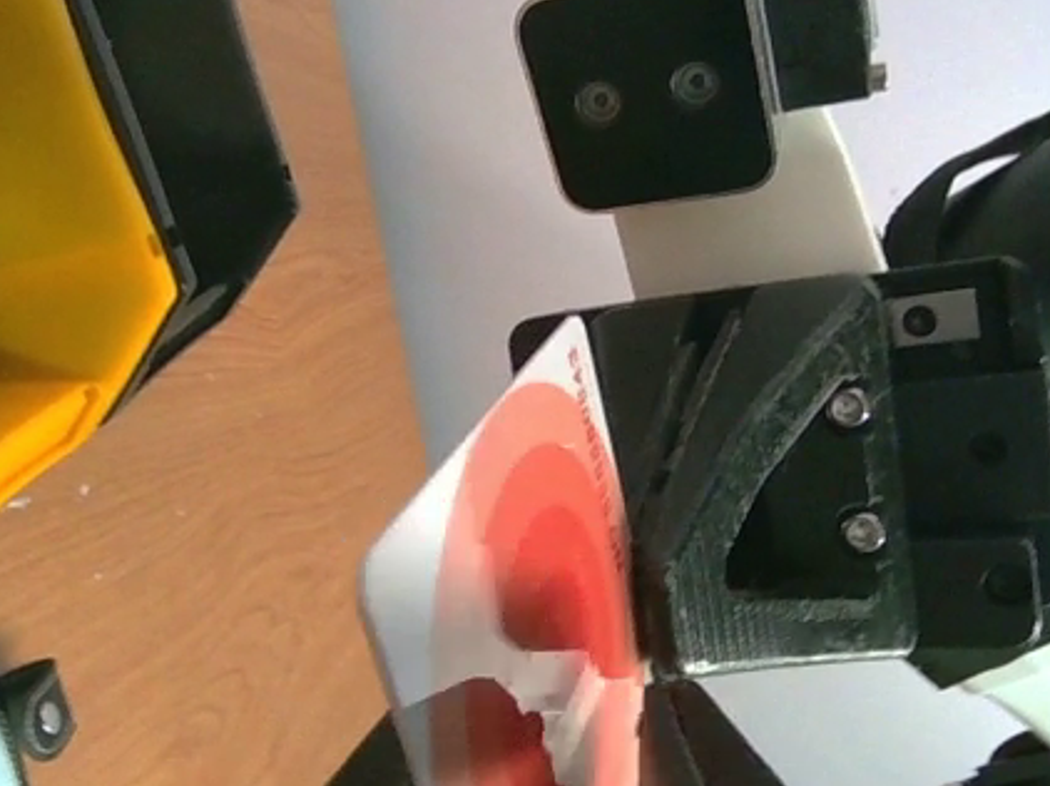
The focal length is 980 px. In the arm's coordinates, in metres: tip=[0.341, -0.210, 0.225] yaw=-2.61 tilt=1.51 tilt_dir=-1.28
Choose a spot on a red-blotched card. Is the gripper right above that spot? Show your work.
Red-blotched card: at (498, 618)
Going straight down, the gripper lands at: (550, 742)
Offset right in the image: about -0.020 m
Offset up in the image: about -0.001 m
Image right, in the arm's axes = (cos(yaw), sin(yaw)) = (cos(-2.61), sin(-2.61)) = (-0.862, -0.507)
Image up, in the arm's axes = (-sin(yaw), cos(yaw)) = (0.507, -0.862)
Move = offset right * image right + offset up * image up = -0.020 * (-0.862, -0.507) + (-0.001) * (0.507, -0.862) = (0.017, 0.011) m
Target = tip + move = (0.341, -0.210) + (0.017, 0.011) = (0.358, -0.199) m
Length of the move = sqrt(0.017^2 + 0.011^2) = 0.02025 m
Lined up (within 0.02 m)? 0.02025 >= 0.02, so no
